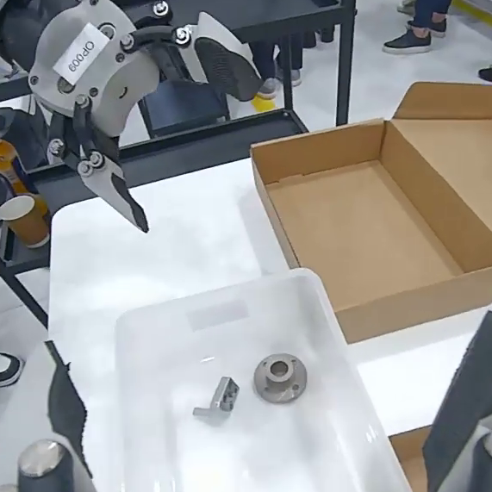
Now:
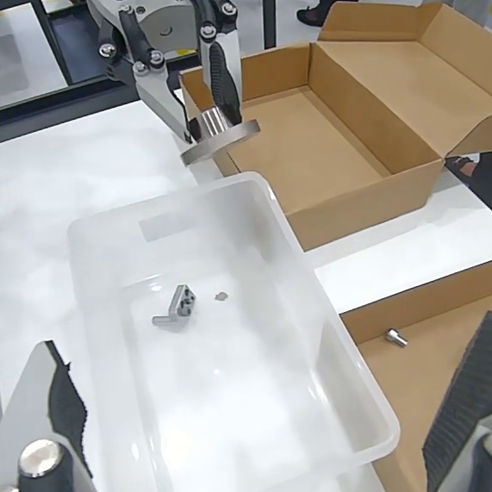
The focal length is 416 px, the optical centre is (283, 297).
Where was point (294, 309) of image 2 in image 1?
[344, 413]
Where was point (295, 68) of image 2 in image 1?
[366, 144]
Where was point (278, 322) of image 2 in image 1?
[326, 425]
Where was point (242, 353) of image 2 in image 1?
[285, 456]
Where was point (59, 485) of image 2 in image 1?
on the gripper
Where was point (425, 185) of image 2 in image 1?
out of view
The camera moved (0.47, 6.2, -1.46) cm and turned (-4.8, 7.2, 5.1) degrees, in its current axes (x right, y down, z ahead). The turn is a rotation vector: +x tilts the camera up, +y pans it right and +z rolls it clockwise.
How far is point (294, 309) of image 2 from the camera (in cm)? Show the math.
Same point in image 1: (344, 413)
Lens distortion: small
With the camera's turn undone = (344, 413) rotated by (4.8, -7.2, -5.1) degrees = (299, 372)
Shift in y = 372 - 309 = 63 px
Pixels from centre = 372 - 297 = 75 px
Depth = (focal length * move down - pixels from centre * move ahead) / shift = (416 * 6.2 - 75 * (-1.46)) / 63 = (2579.2 - (-109.5)) / 63 = 2688.7 / 63 = 42.7 cm
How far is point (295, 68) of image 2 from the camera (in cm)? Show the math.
Same point in image 1: (366, 144)
Lens distortion: too large to triangulate
Estimated depth: about 63.9 cm
